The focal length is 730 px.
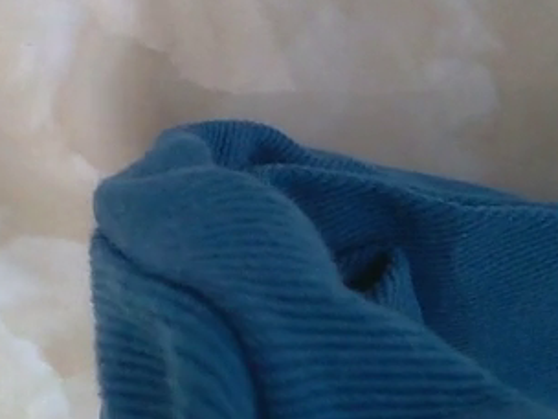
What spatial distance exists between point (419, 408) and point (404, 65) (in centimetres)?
9.8

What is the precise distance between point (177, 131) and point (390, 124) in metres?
0.051

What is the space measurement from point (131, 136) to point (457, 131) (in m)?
0.078

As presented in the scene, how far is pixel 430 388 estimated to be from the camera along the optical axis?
77mm

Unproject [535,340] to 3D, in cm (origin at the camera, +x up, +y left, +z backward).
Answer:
(-3.1, -6.1, -18.3)

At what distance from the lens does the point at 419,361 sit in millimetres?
79

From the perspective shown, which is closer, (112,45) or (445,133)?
(112,45)

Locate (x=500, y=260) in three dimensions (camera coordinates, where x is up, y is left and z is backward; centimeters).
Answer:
(-1.1, -4.9, -16.9)

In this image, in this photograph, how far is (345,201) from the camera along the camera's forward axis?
14.9 centimetres

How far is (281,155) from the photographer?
147mm

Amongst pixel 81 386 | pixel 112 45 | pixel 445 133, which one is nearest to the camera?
pixel 112 45

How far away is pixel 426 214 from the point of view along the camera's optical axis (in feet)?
0.517

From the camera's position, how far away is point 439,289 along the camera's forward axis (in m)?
0.166

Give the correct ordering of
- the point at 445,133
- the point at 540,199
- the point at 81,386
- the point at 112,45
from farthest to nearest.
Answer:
the point at 540,199
the point at 445,133
the point at 81,386
the point at 112,45

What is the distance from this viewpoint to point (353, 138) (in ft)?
0.523

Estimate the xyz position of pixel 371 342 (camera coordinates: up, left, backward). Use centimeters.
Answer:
(-1.4, -1.0, -7.9)

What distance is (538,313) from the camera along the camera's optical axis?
0.590ft

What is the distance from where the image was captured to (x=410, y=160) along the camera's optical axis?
0.554ft

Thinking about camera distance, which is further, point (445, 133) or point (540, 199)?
point (540, 199)

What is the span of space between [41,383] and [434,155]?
100mm

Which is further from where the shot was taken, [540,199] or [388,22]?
[540,199]

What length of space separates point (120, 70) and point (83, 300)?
1.84 inches

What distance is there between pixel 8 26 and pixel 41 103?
0.015 meters
